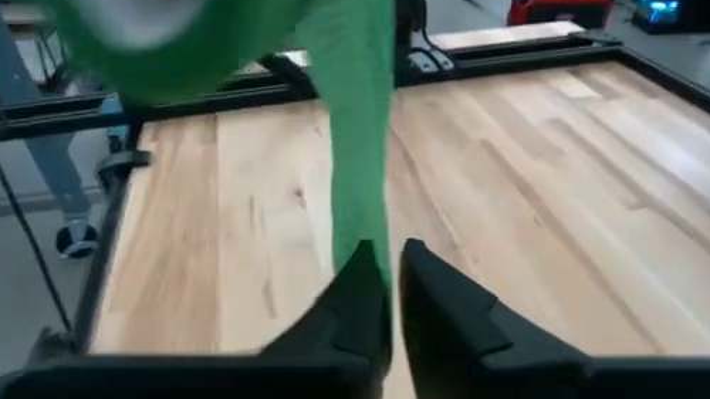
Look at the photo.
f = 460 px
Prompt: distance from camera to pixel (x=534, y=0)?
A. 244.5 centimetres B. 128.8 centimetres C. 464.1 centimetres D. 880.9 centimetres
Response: A. 244.5 centimetres

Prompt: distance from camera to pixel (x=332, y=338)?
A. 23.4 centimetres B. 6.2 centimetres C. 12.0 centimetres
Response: B. 6.2 centimetres

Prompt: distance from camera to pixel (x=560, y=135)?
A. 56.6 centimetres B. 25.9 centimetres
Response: A. 56.6 centimetres

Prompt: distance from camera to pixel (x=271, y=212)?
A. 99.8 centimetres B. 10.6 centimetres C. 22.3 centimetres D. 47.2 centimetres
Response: D. 47.2 centimetres

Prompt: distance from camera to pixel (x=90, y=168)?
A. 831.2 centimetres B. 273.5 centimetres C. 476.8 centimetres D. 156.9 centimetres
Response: D. 156.9 centimetres

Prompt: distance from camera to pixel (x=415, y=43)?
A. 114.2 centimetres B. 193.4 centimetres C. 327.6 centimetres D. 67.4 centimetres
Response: D. 67.4 centimetres

